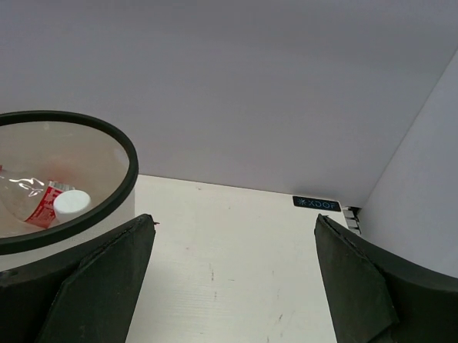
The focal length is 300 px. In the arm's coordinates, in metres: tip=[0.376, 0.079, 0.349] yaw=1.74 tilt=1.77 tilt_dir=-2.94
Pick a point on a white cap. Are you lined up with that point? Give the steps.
White cap: at (72, 203)
Spot straight below the gripper: below the picture
Gap right in the picture ≈ -0.141 m
Gap up in the picture ≈ 0.097 m
Picture right, in the arm's axes = (cos(yaw), sin(yaw)) = (cos(1.74), sin(1.74)) = (-0.168, 0.986)
Picture up, in the arm's axes = (-sin(yaw), cos(yaw)) = (-0.986, -0.168)
Move = gap right × picture right + gap up × picture up = -0.141 × (-0.168, 0.986) + 0.097 × (-0.986, -0.168) = (-0.072, -0.155) m
Goal = tip + move = (0.376, 0.079) + (-0.072, -0.155) = (0.304, -0.076) m
Distance to move = √((-0.072)² + (-0.155)²) = 0.171 m
Lined up (within 0.02 m)? 0.171 ≥ 0.02, so no
